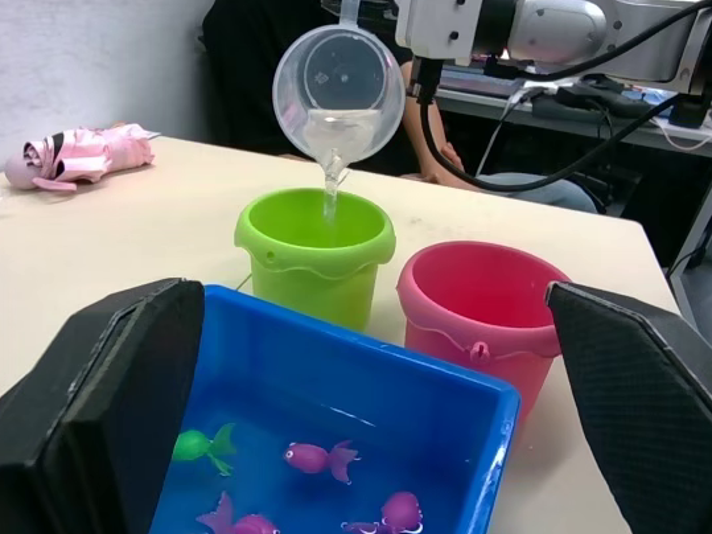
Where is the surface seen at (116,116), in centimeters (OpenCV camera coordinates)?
(-38.4, -24.0, 82.7)

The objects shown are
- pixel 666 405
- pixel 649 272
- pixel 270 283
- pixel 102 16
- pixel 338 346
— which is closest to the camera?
pixel 666 405

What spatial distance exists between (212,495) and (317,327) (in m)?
0.101

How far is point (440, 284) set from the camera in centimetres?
36.2

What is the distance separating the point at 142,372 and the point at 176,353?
1.4 centimetres

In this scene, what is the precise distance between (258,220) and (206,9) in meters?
0.746

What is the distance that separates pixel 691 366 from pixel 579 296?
0.028m

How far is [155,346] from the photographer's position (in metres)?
0.073

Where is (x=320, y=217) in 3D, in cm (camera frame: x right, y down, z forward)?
(-3.0, -4.0, 42.1)

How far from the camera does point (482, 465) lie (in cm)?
21.7

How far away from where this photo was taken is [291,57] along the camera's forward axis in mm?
359

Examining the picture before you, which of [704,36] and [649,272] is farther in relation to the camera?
[649,272]

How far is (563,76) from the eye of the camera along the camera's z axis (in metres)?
0.344

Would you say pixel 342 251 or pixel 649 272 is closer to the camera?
pixel 342 251

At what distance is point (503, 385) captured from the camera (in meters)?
0.254

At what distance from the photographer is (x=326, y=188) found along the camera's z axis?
399mm

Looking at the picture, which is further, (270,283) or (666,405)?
(270,283)

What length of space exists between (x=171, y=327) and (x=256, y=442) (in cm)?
23.8

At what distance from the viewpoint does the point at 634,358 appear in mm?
72

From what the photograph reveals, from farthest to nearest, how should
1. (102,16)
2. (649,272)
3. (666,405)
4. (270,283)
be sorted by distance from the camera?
(102,16) → (649,272) → (270,283) → (666,405)

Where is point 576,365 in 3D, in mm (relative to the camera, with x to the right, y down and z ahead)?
(39, 17, 91)

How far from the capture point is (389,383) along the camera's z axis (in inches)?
10.79

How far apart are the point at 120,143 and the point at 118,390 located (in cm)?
68.6
